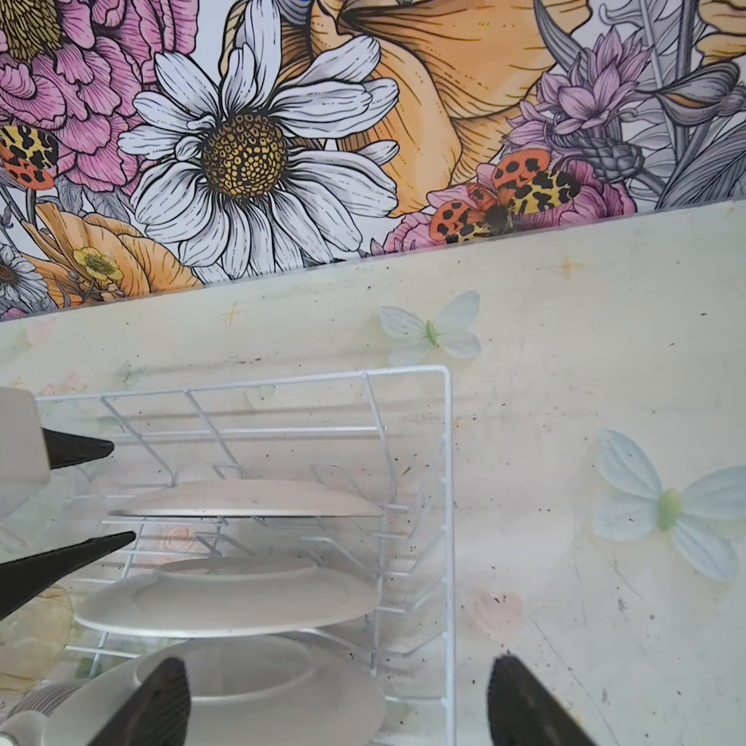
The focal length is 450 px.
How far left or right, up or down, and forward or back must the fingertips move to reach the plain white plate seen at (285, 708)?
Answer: The fingertips need to go 2.2 centimetres left, 11.7 centimetres down and 6.9 centimetres forward.
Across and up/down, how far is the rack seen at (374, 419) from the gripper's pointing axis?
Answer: To line the gripper up with the rack seen at (374, 419) in its own frame, it should move 3.9 centimetres right and 9.8 centimetres down.
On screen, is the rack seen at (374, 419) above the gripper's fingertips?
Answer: Yes.
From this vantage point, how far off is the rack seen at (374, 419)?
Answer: About 42.0 centimetres from the camera.
